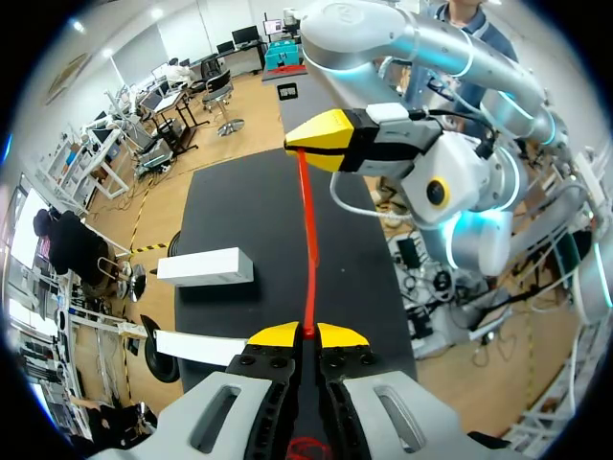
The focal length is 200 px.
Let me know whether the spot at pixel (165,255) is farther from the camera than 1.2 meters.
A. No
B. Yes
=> B
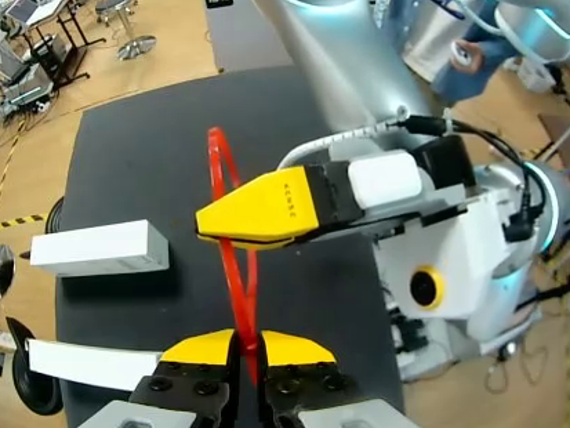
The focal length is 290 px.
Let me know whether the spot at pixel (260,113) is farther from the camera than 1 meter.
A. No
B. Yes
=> A
